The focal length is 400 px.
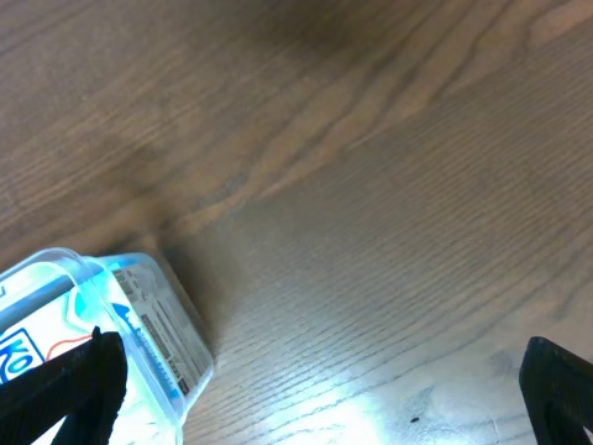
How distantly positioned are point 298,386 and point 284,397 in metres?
0.01

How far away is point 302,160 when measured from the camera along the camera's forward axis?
0.29 metres

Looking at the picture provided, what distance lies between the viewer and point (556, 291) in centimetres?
27.4

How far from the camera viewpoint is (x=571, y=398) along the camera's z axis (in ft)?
0.24

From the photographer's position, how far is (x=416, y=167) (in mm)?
284

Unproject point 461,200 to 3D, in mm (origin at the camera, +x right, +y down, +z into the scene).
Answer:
(119, -16, 280)

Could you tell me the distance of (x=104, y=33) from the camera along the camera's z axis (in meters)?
0.31

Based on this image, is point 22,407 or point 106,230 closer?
point 22,407

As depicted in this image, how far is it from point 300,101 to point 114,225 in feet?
0.56

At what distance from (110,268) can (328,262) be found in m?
0.14

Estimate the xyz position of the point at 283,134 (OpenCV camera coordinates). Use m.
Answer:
(-0.009, -0.065, 0.296)

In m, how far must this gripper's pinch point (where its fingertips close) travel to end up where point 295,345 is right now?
0.21

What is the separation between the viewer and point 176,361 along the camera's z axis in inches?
10.13

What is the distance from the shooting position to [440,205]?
0.28 meters

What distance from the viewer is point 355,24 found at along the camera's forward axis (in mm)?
286

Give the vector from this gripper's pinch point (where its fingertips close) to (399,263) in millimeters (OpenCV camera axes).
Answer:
(69, -4, 193)

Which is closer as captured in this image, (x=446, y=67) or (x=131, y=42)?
(x=446, y=67)

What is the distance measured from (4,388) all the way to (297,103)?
10.12 inches

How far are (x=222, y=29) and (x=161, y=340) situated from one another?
0.734 feet

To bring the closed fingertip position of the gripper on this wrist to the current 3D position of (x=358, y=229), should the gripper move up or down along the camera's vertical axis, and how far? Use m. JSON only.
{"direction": "up", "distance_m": 0.030}

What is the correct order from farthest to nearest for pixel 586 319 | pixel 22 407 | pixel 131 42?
pixel 131 42
pixel 586 319
pixel 22 407

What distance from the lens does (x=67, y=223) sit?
321 millimetres

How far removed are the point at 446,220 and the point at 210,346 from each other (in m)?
0.20

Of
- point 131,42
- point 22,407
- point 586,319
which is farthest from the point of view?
point 131,42

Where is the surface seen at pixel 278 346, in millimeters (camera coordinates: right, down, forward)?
(-13, 93, 302)

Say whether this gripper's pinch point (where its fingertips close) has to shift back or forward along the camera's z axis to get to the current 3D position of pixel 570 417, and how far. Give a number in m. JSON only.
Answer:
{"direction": "back", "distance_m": 0.018}

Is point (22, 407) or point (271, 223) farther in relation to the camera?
point (271, 223)
